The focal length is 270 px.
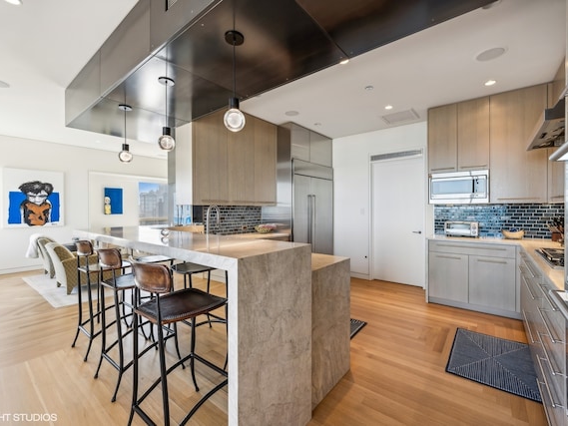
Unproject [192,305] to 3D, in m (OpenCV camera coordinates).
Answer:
(-0.55, 0.56, 1.67)

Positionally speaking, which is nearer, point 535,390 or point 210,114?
point 535,390

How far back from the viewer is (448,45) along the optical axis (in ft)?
7.76

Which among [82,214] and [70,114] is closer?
[70,114]

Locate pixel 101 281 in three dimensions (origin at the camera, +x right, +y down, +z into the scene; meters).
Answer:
(-1.50, 0.57, 2.31)

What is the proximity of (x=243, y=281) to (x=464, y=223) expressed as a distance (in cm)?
366

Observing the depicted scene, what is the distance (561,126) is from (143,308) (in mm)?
3419

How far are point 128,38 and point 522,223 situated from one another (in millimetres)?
4831

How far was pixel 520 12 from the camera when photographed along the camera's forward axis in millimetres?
1956

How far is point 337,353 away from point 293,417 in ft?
1.98

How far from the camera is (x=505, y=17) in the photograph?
6.61 ft

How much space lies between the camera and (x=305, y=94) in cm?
351

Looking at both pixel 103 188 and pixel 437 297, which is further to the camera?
pixel 103 188

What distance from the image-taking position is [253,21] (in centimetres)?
176

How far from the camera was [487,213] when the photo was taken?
3701 millimetres

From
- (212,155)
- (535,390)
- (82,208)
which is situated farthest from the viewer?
(82,208)

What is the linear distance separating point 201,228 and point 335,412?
10.7 feet

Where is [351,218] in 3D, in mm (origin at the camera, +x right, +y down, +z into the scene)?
(1339, 117, 5302)

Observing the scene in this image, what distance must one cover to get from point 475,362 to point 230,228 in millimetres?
3760

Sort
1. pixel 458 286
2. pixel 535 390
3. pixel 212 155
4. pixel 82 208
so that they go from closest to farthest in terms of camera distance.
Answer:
pixel 535 390
pixel 458 286
pixel 212 155
pixel 82 208

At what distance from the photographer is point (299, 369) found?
1.66 meters

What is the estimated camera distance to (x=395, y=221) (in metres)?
4.80

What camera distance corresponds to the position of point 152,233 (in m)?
2.54
